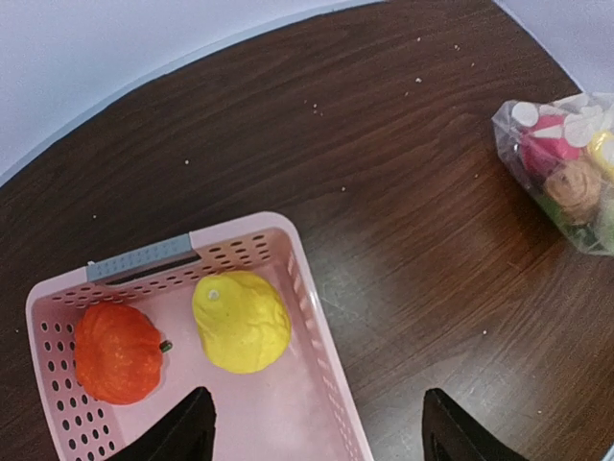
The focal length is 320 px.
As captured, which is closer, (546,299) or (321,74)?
(546,299)

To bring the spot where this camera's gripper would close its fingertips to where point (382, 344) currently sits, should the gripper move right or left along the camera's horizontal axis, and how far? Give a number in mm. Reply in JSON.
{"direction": "right", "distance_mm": 56}

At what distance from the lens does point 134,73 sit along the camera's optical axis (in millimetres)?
314

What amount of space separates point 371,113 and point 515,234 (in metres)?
0.201

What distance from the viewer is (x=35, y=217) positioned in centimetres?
26.7

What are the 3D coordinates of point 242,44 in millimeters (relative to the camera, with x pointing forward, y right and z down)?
(343, -90, -242)

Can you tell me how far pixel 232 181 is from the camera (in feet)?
0.954

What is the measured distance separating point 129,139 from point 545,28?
712mm

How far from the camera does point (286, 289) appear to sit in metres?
0.261

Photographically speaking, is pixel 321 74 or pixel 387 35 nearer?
pixel 321 74

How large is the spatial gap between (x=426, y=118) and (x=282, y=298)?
0.807 ft

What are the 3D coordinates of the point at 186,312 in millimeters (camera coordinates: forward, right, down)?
(254, -108, 61)

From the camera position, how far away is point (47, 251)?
259 mm

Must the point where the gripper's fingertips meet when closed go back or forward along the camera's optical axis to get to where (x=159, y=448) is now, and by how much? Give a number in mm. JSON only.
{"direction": "back", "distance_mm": 36}

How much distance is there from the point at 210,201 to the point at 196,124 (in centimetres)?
9.2

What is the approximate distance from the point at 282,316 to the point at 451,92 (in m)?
0.327

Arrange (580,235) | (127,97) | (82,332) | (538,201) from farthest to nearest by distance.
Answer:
(127,97)
(538,201)
(580,235)
(82,332)

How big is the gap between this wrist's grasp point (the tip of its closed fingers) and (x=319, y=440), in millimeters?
178

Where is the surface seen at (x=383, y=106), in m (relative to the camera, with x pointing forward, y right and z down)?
(0.327, 0.075, -0.147)

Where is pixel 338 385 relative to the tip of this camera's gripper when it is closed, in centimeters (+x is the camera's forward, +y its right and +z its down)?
(7.7, 1.2, 2.9)

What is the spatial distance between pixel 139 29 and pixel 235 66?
124mm

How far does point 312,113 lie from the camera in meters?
0.317

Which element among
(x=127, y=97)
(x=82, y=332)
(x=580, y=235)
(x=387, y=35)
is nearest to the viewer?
(x=82, y=332)

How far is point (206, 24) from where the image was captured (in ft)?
1.037

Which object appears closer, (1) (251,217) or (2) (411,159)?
(1) (251,217)

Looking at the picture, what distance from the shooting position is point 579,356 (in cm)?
26.5

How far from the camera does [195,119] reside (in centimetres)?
30.8
